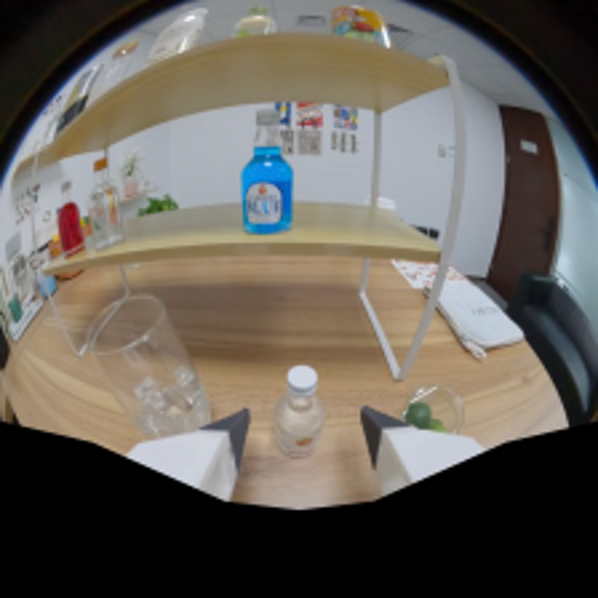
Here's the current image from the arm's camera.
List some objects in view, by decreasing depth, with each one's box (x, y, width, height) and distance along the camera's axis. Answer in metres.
- green potted plant: [139, 195, 40, 21]; 1.165 m
- white cloth pouch: [438, 280, 85, 80]; 0.314 m
- glass bowl: [400, 384, 65, 48]; 0.162 m
- green lime: [406, 403, 26, 27]; 0.156 m
- blue liquid bottle: [240, 109, 54, 126]; 0.147 m
- clear glass bottle: [275, 366, 51, 91]; 0.141 m
- clear ice cube: [174, 366, 29, 37]; 0.135 m
- clear ice cube: [133, 376, 35, 35]; 0.110 m
- clear glass cup: [88, 294, 123, 144]; 0.105 m

